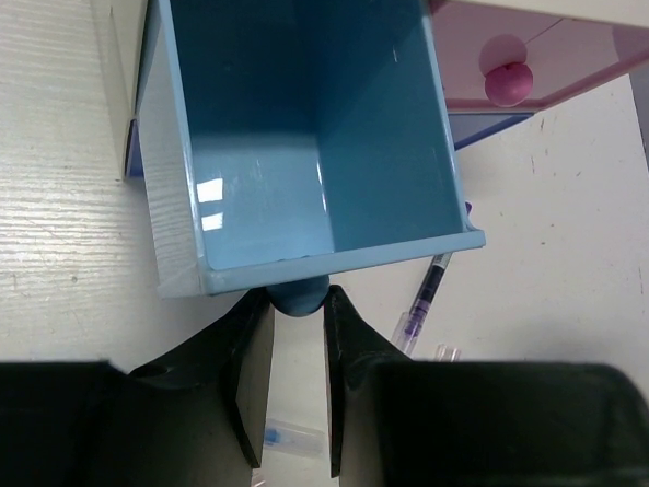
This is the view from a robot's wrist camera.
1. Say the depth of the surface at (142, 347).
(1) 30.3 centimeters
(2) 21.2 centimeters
(2)
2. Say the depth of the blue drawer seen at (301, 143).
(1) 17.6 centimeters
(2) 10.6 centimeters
(1)
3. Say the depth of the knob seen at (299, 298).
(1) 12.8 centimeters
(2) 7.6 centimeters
(1)
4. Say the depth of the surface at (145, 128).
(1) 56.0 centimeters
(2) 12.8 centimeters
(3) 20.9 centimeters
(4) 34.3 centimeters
(2)
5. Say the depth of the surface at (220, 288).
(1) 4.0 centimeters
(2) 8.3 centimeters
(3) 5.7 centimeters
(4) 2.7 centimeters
(2)
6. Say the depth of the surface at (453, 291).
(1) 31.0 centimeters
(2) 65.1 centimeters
(1)
